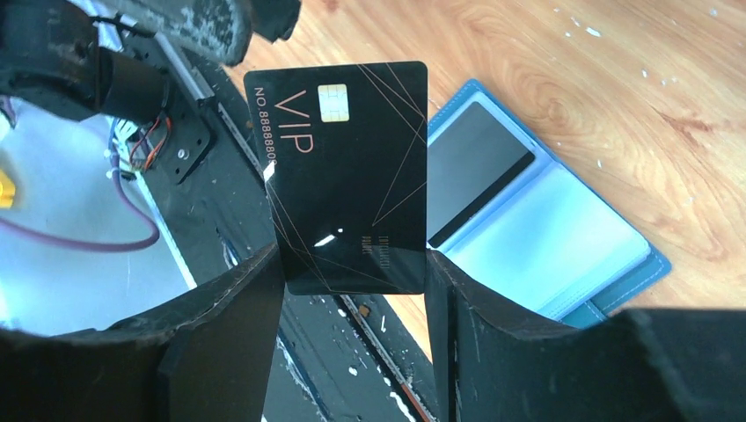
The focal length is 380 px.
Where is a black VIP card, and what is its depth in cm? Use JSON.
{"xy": [338, 114], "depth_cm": 11.0}
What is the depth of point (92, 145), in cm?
46.5
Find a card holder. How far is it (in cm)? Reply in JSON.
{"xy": [550, 248], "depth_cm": 20.8}
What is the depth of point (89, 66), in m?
0.305
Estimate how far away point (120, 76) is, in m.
0.342
